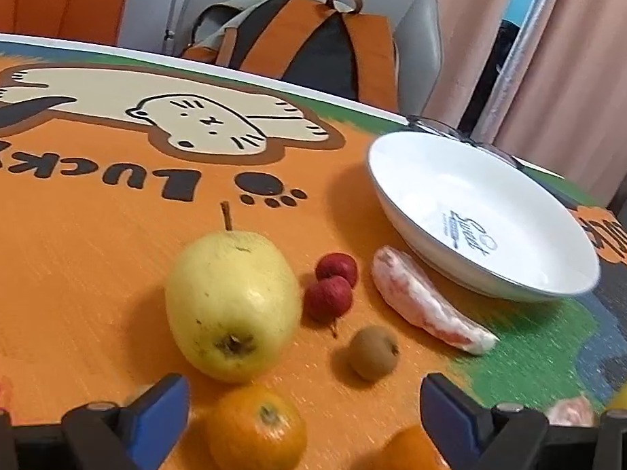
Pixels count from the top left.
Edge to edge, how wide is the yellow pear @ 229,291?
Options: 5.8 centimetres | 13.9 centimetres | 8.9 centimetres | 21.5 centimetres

5.8 centimetres

